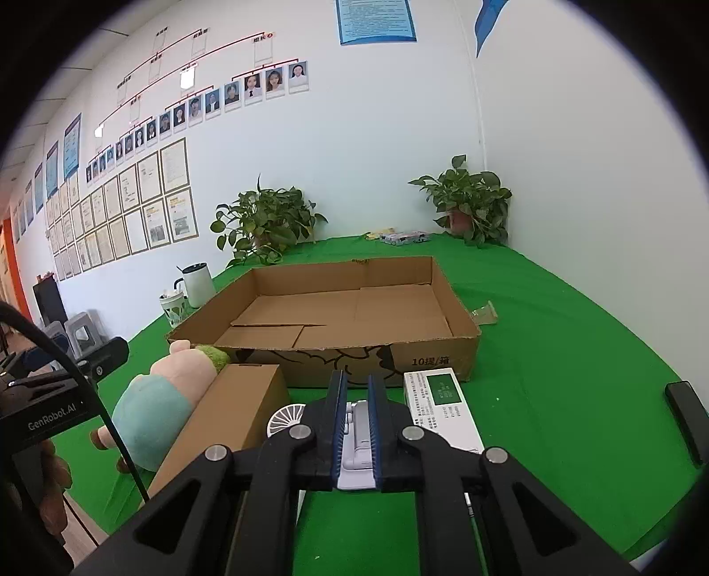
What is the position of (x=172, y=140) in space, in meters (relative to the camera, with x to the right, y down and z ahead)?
(-1.144, -1.027, 1.155)

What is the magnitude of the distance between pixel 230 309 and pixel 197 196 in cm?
121.2

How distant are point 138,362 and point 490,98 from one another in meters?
1.556

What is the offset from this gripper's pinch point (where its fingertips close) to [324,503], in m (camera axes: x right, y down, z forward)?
(-0.031, 0.143, 0.071)

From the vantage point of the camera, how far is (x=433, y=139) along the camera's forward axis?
1.114 m

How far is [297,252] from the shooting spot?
115.9 cm

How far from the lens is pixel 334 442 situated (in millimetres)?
76

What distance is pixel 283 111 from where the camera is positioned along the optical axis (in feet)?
3.607

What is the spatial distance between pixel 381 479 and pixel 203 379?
0.279 m

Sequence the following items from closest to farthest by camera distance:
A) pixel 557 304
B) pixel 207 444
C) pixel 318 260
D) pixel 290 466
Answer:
pixel 290 466 → pixel 207 444 → pixel 557 304 → pixel 318 260

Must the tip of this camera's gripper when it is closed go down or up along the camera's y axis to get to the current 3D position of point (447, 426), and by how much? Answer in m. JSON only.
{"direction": "down", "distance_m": 0.077}

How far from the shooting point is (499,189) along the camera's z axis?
92.5 cm

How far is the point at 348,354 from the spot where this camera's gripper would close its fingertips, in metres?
0.186

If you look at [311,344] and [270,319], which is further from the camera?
[270,319]

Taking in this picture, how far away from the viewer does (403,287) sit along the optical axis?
624 mm

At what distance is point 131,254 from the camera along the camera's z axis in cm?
148.6

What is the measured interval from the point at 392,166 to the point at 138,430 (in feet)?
4.437

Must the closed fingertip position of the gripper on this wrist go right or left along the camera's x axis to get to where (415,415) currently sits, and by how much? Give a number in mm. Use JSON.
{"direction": "right", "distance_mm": 57}

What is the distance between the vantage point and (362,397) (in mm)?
329

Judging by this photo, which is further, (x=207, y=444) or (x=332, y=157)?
(x=332, y=157)

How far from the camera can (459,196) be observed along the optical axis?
1.013m

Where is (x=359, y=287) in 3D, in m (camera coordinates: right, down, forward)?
(0.006, -0.045, 0.648)

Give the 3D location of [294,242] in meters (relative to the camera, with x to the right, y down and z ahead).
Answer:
(-0.260, -0.269, 1.098)

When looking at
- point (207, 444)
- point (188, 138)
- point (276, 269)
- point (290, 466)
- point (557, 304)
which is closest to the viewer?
point (290, 466)

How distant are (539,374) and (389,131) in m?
1.244

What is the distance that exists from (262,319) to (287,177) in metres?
0.997

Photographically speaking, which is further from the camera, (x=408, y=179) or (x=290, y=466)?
(x=408, y=179)
